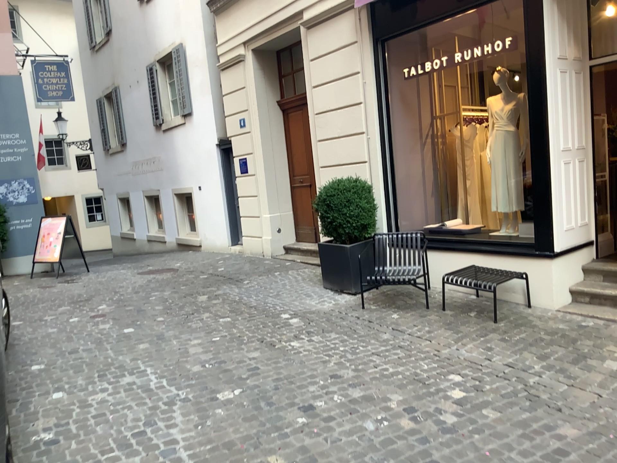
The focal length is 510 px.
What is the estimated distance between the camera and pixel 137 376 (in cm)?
385

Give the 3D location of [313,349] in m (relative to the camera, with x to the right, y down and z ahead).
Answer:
(0.09, 1.00, 4.35)

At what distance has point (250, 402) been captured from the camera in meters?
3.36

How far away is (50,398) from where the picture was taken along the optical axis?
348cm

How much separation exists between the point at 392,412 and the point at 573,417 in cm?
108

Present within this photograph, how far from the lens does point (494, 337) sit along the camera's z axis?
4.45 m

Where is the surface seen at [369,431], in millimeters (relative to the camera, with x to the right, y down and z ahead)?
(378, 1151, 2947)

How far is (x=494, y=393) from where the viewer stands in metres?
3.42

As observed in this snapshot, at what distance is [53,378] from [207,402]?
1332 mm

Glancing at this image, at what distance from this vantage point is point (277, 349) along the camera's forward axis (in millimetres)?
4379

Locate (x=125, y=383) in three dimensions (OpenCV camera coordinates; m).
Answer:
(-1.29, 1.10, 3.71)

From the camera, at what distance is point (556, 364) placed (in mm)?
3848

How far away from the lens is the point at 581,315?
469 centimetres

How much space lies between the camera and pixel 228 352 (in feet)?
14.3
